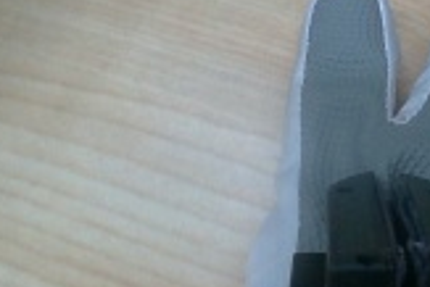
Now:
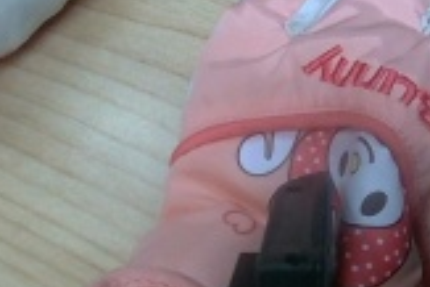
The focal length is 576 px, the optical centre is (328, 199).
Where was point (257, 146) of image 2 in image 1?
moved
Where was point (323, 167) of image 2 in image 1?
moved
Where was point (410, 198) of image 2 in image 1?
moved
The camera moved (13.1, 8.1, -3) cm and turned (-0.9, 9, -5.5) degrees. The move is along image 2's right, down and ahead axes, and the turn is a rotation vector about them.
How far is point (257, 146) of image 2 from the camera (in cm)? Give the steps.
In image 1: it moved, so can't triangulate
Estimated depth ≈ 11.3 cm
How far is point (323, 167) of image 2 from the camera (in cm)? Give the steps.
In image 1: it moved, so can't triangulate
Estimated depth ≈ 10.8 cm
